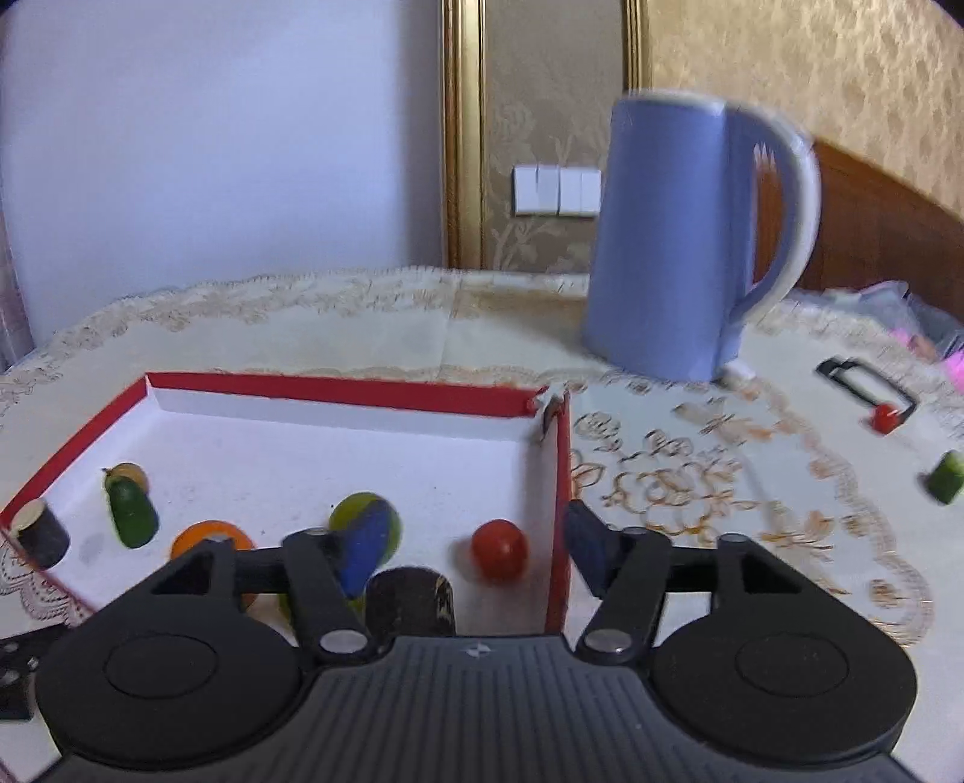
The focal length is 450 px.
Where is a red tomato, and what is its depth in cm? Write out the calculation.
Position in the image: (500, 547)
Edge pixels: (477, 563), (526, 538)
Size in pixels = √((526 - 477)² + (563 - 538)²) = 55 px
True size ≈ 2.4 cm
Depth = focal length × true size / size in pixels = 450 × 2.4 / 55 = 19.6 cm
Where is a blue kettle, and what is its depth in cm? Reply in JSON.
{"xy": [674, 294], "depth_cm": 30.9}
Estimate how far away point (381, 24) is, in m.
0.632
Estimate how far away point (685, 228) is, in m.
0.285
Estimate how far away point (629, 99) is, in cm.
27.3
